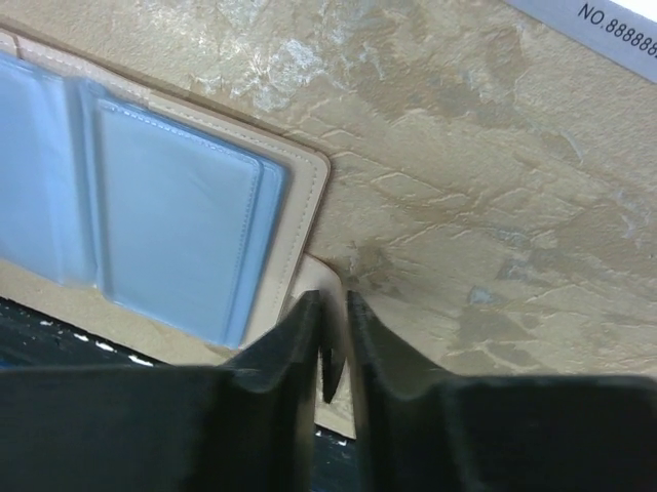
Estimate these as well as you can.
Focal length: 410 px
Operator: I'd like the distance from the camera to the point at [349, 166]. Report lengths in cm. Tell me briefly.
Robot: It's roughly 12.5 cm from the lens.
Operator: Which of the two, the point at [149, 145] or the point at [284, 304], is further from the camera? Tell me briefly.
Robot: the point at [284, 304]
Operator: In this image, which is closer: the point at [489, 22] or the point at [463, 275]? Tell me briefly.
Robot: The point at [489, 22], by the look of it.
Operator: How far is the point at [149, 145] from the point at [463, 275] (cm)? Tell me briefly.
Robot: About 11.6 cm apart.
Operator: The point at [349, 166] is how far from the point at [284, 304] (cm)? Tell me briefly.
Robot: 6.8 cm or so.
